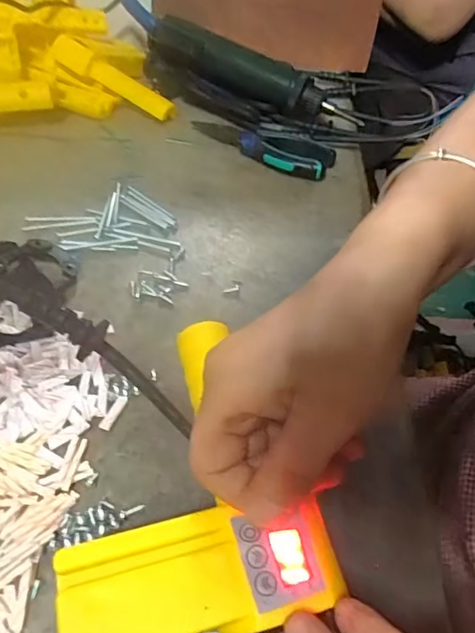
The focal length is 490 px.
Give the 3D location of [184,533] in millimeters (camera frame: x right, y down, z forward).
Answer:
(-22, 91, 204)

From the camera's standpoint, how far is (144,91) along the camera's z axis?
547 mm

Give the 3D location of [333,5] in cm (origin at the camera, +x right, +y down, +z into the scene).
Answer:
(11.8, -38.3, 61.6)

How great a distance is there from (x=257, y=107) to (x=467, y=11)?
630 millimetres

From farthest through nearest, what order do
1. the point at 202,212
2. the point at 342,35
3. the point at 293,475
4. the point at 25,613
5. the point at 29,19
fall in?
1. the point at 342,35
2. the point at 29,19
3. the point at 202,212
4. the point at 25,613
5. the point at 293,475

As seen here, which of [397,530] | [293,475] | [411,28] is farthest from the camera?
[411,28]

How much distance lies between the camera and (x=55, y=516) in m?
0.253

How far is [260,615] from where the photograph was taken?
18.7cm

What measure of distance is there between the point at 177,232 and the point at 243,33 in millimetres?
391

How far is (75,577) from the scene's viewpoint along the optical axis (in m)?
0.190

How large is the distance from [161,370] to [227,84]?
1.244 ft

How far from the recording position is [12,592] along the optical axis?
0.231 metres

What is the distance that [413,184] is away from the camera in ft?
0.834

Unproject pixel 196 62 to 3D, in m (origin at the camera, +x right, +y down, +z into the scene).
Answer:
(-0.046, -0.279, 0.550)

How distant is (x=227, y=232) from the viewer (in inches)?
16.87

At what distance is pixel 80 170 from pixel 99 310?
0.655 feet

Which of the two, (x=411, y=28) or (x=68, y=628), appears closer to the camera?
(x=68, y=628)

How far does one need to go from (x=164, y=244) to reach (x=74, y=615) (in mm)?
286

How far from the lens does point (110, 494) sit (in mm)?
267

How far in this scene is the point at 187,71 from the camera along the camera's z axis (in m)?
0.573

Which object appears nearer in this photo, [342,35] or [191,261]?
[191,261]

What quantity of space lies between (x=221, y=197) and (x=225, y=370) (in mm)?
312
